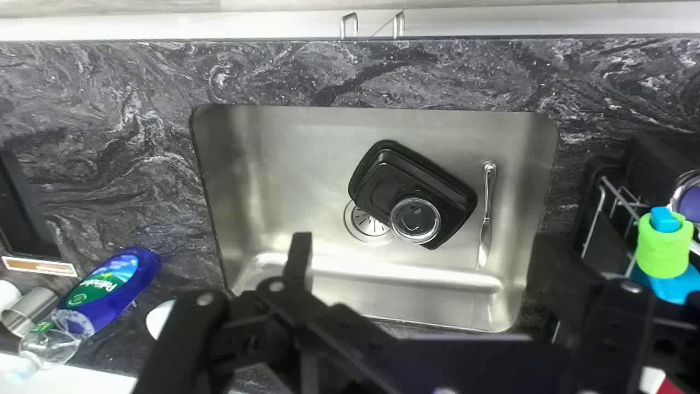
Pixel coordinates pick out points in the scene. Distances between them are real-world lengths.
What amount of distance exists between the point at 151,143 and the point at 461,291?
2.086 ft

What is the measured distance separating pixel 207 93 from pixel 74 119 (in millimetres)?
253

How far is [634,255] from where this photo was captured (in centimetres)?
39.5

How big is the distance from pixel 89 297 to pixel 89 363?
0.479 m

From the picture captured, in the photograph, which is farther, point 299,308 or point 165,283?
point 165,283

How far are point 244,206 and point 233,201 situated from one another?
45mm

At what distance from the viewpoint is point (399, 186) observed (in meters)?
0.717

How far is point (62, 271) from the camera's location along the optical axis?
85.2 cm

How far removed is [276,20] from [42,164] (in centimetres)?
52.5

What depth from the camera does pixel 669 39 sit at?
44.9 centimetres

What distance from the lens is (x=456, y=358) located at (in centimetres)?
8.8

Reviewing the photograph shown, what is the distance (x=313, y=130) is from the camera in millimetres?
746

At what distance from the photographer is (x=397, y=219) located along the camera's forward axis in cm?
73.0

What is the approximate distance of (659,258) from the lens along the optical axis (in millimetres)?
355

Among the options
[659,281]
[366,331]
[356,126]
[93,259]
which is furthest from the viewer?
[93,259]

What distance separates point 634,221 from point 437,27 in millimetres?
312

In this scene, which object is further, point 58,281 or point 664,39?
point 58,281

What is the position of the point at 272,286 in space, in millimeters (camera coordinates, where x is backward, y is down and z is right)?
(-114, 25, -22)

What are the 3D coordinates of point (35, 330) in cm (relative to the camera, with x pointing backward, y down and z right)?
(-59.4, 19.5, -46.3)

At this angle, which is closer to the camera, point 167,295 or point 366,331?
point 366,331

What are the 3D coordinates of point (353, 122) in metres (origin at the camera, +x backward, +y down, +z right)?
(-0.723, -0.137, 0.005)

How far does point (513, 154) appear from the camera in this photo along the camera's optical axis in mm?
671

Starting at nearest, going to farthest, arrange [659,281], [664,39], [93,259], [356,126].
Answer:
1. [659,281]
2. [664,39]
3. [356,126]
4. [93,259]
